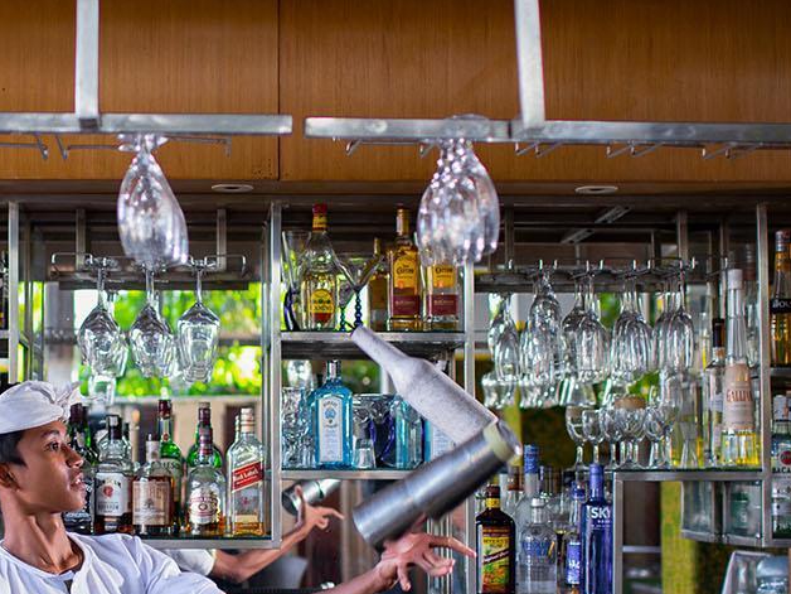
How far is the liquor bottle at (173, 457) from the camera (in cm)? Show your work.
Edge pixels: (161, 400), (183, 519)
Physical size ≈ 33.3 cm
Size in the image = √((183 − 161)² + (519 − 400)²) = 121 px
Focal length ≈ 1420 px
Depth = focal length × physical size ÷ size in the image = 1420 × 33.3 ÷ 121 = 390.8 cm
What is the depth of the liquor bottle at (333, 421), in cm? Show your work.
Edge pixels: (330, 361), (332, 469)
Physical size ≈ 29.0 cm
Size in the image = √((332 − 330)² + (469 − 361)²) = 108 px
Depth = focal length × physical size ÷ size in the image = 1420 × 29.0 ÷ 108 = 381.3 cm
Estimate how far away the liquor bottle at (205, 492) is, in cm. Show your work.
Edge pixels: (205, 434), (205, 537)
Physical size ≈ 27.2 cm
Size in the image = 537 − 434 = 103 px
Depth = focal length × physical size ÷ size in the image = 1420 × 27.2 ÷ 103 = 375.0 cm
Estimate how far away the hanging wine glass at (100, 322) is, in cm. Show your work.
Edge pixels: (102, 257), (102, 378)
Physical size ≈ 31.2 cm
Size in the image = 378 − 257 = 121 px
Depth = focal length × physical size ÷ size in the image = 1420 × 31.2 ÷ 121 = 366.1 cm
